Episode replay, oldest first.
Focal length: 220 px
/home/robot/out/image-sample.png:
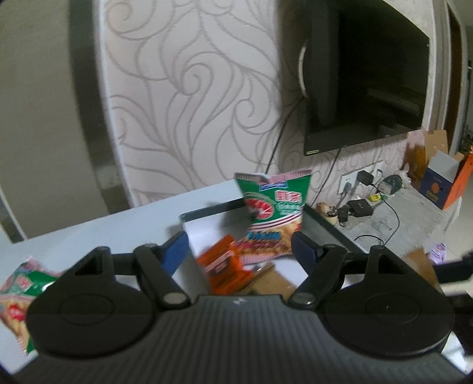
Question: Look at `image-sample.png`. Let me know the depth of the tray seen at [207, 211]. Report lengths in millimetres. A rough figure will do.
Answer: 305 mm

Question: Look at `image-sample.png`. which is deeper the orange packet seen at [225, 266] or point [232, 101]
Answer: point [232, 101]

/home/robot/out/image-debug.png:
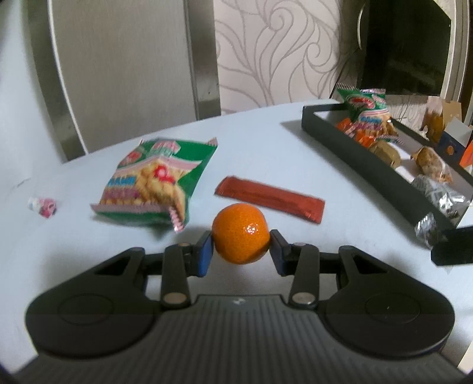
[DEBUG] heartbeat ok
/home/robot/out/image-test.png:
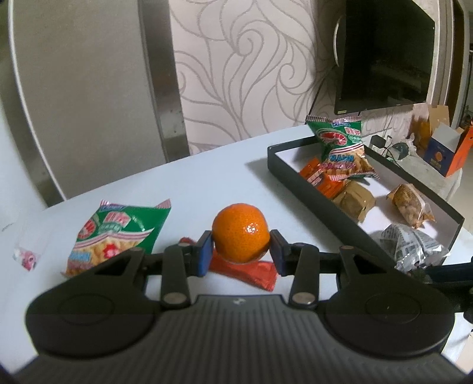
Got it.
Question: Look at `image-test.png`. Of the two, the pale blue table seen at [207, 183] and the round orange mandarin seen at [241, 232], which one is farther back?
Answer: the pale blue table

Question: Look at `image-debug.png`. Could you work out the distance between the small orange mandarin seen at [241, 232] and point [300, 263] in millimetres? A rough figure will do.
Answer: 48 mm

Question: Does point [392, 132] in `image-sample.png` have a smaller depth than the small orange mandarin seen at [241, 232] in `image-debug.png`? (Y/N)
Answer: N

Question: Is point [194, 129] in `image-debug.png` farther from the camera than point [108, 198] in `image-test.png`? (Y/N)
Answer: Y

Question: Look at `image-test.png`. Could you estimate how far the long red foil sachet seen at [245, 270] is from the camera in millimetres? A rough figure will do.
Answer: 207 mm

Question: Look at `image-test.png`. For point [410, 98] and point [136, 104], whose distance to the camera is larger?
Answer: point [410, 98]

